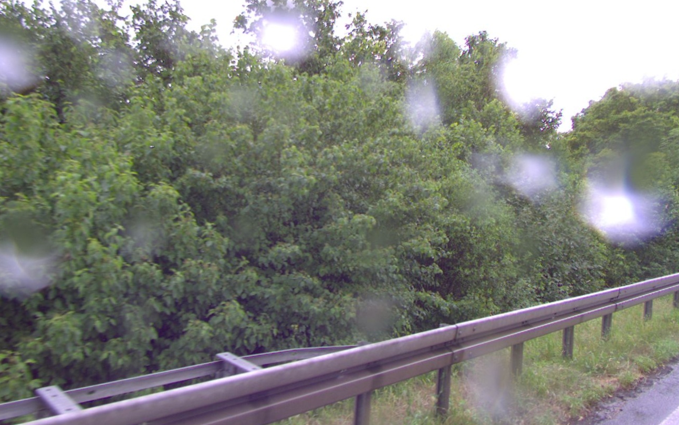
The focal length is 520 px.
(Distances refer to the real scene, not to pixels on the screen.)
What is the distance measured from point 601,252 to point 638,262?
1523 mm

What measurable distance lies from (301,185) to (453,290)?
471 cm

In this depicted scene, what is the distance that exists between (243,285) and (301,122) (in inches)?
68.0

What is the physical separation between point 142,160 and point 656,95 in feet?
96.8

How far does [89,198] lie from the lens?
12.4ft

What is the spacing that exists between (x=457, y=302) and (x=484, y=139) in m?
6.08

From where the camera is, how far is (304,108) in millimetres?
5437

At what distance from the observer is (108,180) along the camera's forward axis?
12.1ft

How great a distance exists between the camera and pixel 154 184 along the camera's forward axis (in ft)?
15.1

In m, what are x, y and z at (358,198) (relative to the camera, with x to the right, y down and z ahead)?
(0.21, -0.15, 6.10)

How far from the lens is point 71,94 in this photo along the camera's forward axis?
19.6 feet

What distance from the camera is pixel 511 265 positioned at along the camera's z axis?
923 centimetres

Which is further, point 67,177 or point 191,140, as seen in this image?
point 191,140

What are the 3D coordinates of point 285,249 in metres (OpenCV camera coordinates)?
(-0.45, 0.29, 4.29)

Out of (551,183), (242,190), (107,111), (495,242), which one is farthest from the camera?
(551,183)

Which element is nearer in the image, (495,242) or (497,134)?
(495,242)

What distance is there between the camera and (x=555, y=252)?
10.1 meters

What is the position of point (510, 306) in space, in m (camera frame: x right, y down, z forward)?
(2.83, 1.52, 9.22)

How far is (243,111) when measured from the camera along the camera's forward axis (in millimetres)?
6367

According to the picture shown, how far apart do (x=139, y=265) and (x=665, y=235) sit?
14604mm

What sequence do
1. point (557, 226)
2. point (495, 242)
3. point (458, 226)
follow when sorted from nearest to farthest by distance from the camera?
point (458, 226) → point (495, 242) → point (557, 226)

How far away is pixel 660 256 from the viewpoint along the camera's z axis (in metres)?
14.2

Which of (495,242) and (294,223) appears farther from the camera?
(495,242)
